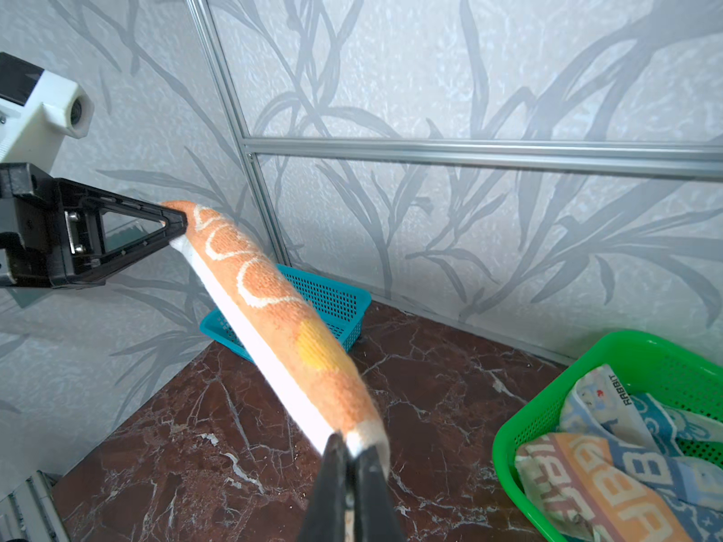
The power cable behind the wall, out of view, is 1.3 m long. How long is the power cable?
1.3 m

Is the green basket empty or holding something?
Holding patterned towels

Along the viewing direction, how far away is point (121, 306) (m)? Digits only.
0.666

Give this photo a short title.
Robot Grippers Holding a Towel

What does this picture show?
Two grippers hold an orange and white towel stretched above a dark marbled surface, with a blue basket behind it and a green basket of towels to the right.

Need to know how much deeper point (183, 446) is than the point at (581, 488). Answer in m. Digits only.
0.195

